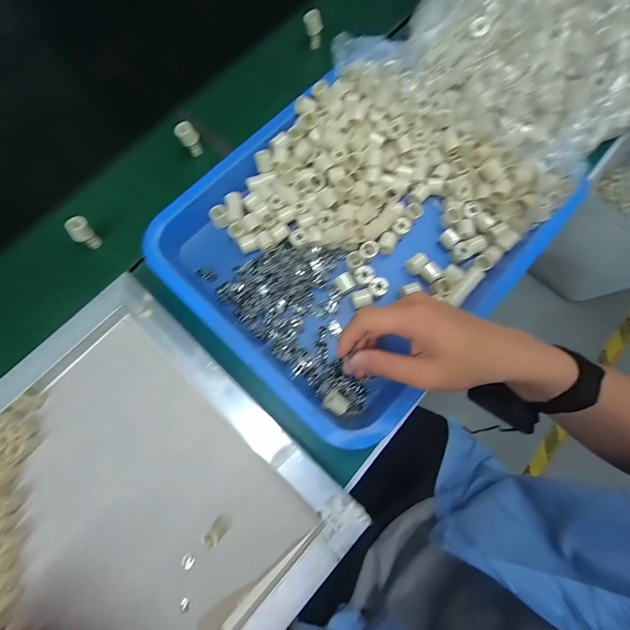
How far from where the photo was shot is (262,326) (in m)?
0.359

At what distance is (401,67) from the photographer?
39.2 centimetres

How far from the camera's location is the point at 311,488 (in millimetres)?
307

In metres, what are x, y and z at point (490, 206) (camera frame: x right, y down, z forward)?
(0.207, -0.128, 0.376)

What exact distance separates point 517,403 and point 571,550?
0.388ft

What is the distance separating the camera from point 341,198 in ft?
1.211

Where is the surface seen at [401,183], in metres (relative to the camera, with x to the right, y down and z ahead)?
(0.104, -0.157, 0.382)

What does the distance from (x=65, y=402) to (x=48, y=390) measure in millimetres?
21

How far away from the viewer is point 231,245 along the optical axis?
1.288 feet

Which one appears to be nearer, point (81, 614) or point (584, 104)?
point (81, 614)

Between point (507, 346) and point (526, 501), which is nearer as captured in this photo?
point (507, 346)

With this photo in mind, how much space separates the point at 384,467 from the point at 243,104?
0.663 m

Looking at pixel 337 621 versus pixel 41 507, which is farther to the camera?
pixel 337 621

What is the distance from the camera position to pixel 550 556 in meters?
0.269

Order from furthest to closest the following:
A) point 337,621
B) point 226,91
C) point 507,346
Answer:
point 226,91 > point 337,621 > point 507,346

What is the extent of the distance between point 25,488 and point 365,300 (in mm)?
399

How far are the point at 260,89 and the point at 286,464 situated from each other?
58.3cm

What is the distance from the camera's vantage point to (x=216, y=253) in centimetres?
38.9

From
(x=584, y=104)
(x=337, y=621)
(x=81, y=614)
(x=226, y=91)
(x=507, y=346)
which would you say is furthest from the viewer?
(x=226, y=91)

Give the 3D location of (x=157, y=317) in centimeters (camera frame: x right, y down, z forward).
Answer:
(-17.2, 0.3, 35.1)

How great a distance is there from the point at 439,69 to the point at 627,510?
48.4 cm

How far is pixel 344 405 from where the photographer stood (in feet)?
1.080

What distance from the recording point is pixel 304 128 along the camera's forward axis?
1.273 ft
